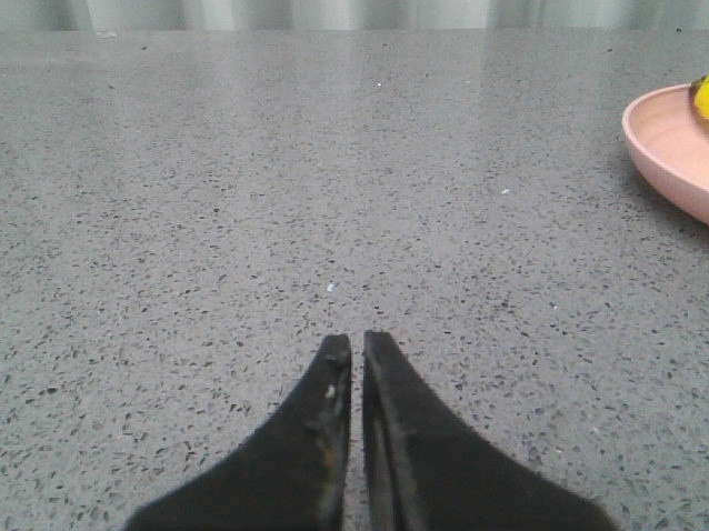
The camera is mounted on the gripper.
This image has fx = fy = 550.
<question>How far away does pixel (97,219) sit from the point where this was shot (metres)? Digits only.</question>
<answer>0.28</answer>
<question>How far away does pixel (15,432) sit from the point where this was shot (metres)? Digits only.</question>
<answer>0.17</answer>
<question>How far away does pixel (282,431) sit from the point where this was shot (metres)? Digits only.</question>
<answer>0.08</answer>
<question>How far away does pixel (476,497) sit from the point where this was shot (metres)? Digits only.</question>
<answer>0.06</answer>
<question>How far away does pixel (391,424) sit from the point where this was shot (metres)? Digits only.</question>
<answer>0.08</answer>
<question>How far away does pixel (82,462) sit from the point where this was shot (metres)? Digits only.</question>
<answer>0.16</answer>
